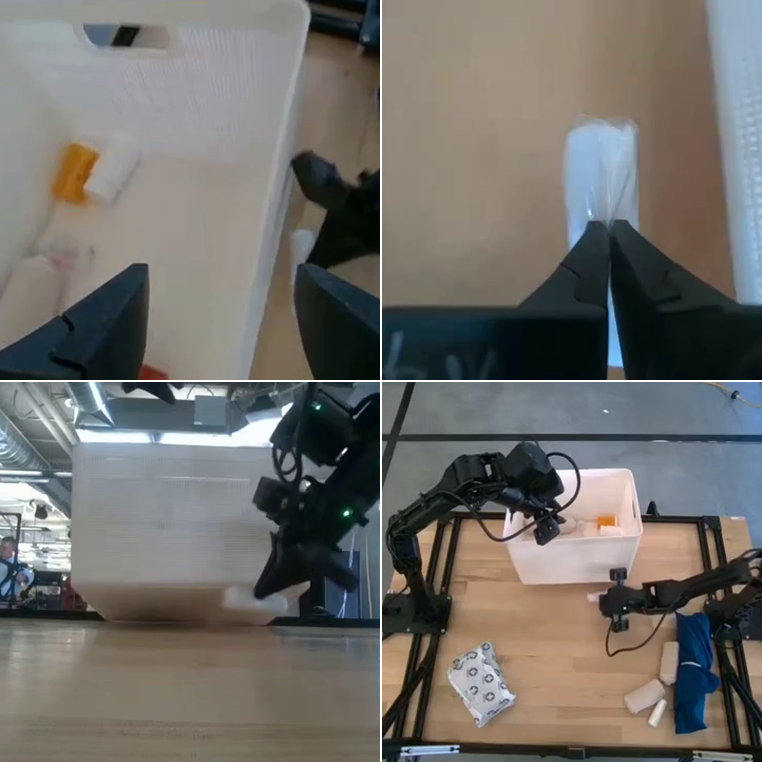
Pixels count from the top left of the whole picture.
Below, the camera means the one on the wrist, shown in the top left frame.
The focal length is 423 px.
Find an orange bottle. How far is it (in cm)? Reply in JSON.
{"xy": [73, 172], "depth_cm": 48.9}
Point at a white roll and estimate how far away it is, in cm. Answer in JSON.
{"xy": [117, 168], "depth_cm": 48.5}
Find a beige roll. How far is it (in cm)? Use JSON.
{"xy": [28, 297], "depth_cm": 42.3}
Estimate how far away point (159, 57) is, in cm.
36.1
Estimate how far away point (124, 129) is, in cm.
47.0
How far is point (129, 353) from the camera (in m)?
0.085
